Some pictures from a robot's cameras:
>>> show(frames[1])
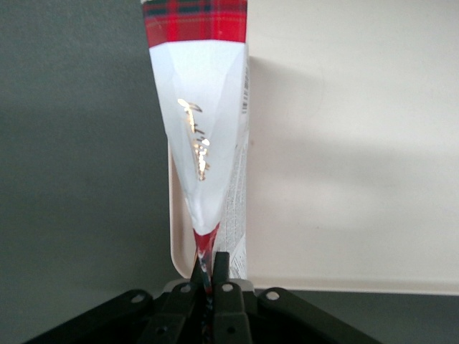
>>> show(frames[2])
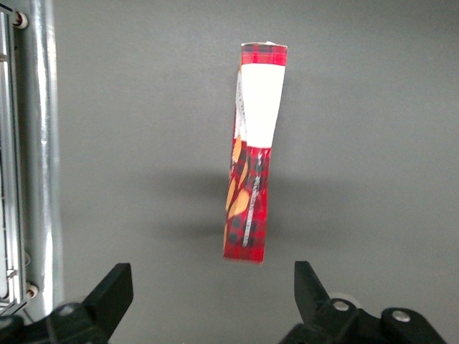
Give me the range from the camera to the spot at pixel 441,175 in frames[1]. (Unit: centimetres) 24.2
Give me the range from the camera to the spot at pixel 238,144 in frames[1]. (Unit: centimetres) 13.4
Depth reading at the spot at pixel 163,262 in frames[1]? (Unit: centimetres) 26.9
